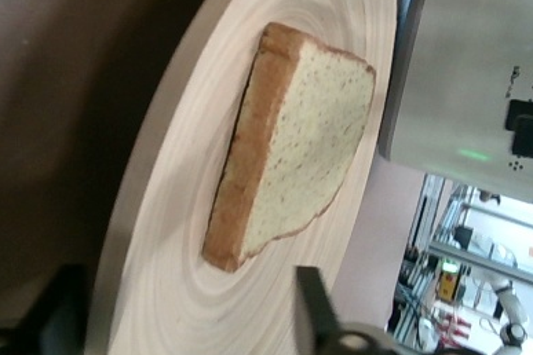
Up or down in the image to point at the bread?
In the wrist camera image, pointing straight at the bread requires the gripper to move up.
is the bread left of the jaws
no
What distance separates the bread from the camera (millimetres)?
The distance between the camera and the bread comes out to 237 mm.
